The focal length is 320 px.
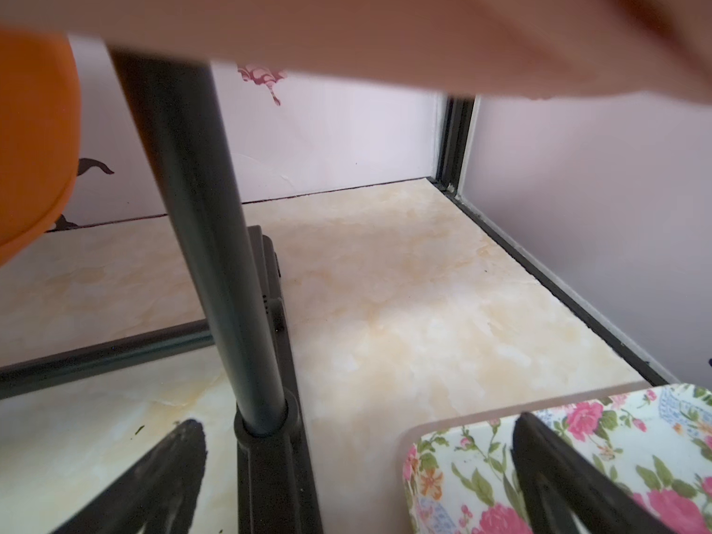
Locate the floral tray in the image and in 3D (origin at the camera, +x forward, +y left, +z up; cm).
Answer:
(651,468), at (18.9, -17.5, -11.1)

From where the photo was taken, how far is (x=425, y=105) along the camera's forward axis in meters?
0.50

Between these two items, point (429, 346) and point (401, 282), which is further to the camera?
point (401, 282)

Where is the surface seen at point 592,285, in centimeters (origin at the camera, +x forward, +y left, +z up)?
(33.4, -25.3, -1.7)

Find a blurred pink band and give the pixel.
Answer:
(359, 28)

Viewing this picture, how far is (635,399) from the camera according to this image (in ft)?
0.69

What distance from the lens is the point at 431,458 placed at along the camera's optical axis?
19.0cm

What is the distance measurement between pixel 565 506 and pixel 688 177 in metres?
0.30

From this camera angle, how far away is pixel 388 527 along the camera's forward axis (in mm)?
170

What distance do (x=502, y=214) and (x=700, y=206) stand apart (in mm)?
217

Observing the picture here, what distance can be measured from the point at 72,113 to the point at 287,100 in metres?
0.34

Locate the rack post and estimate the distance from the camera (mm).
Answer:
(211, 229), 102 mm

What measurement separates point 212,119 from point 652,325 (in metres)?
0.38

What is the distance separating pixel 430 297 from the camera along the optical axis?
30.4 centimetres

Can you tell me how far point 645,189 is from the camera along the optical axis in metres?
0.28

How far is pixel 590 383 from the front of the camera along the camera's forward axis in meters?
0.24

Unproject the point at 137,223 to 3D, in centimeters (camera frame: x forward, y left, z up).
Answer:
(41.0, 28.3, 5.3)

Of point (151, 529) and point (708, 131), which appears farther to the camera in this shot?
point (708, 131)

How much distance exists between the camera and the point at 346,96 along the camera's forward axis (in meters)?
0.46

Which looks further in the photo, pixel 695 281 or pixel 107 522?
pixel 695 281
